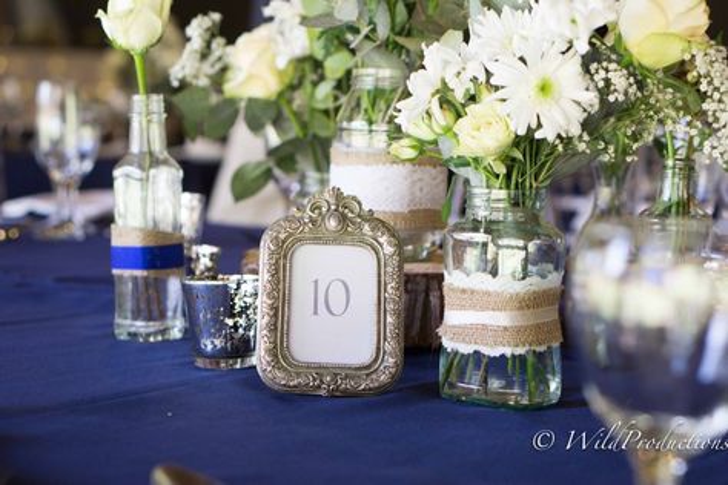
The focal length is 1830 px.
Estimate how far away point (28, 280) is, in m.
1.68
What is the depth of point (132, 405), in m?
1.19
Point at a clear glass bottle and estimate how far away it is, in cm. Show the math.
Position in the image: (148, 217)
Endpoints: (148, 97), (151, 339)
Apparent span = √((151 - 148)² + (339 - 97)²) = 242 px
Actual span ≈ 18.8 cm
Distance = focal length · actual span / apparent span = 1830 · 18.8 / 242 = 142.2 cm
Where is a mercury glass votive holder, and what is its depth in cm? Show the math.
Position in the image: (223, 320)
Endpoints: (220, 275), (225, 367)
Apparent span = √((225 - 220)² + (367 - 275)²) = 92 px
Actual span ≈ 6.5 cm
Distance = focal length · actual span / apparent span = 1830 · 6.5 / 92 = 129.3 cm
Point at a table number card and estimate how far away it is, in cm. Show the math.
Position in the image: (330, 301)
Endpoints: (329, 395), (332, 188)
Apparent span = √((332 - 329)² + (395 - 188)²) = 207 px
Actual span ≈ 14.1 cm
Distance = focal length · actual span / apparent span = 1830 · 14.1 / 207 = 124.7 cm
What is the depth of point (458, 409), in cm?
121.3
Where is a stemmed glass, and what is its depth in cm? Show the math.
Position in the image: (65, 152)
Endpoints: (62, 85), (68, 238)
Apparent span = √((68 - 62)² + (238 - 85)²) = 153 px
Actual span ≈ 18.8 cm
Distance = focal length · actual span / apparent span = 1830 · 18.8 / 153 = 224.9 cm
